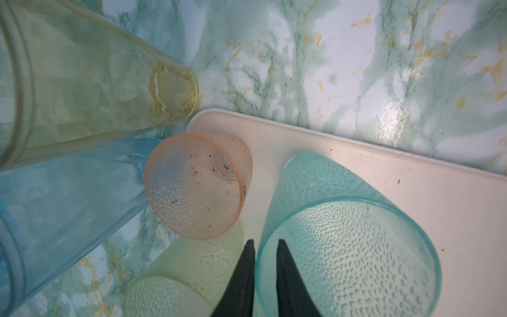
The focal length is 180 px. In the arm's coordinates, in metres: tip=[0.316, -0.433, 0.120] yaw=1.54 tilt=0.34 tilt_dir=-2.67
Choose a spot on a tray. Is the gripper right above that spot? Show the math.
Tray: pixel (411, 197)
Going straight down, the gripper lands at: (278, 180)
Offset right in the picture ≈ 0.132 m
Offset up in the picture ≈ -0.012 m
Picture right, in the arm's axes = (cos(yaw), sin(yaw)) = (cos(1.54), sin(1.54)) = (0.031, 1.000)
Picture up, in the arm's axes = (-sin(yaw), cos(yaw)) = (-1.000, 0.031)
Move = offset right × picture right + offset up × picture up = 0.132 × (0.031, 1.000) + (-0.012) × (-1.000, 0.031) = (0.016, 0.132) m
Target = tip + move = (0.316, -0.433) + (0.016, 0.132) = (0.332, -0.301) m
Distance to move = √(0.016² + 0.132²) = 0.133 m
Lined up (within 0.02 m)? 0.133 ≥ 0.02, so no
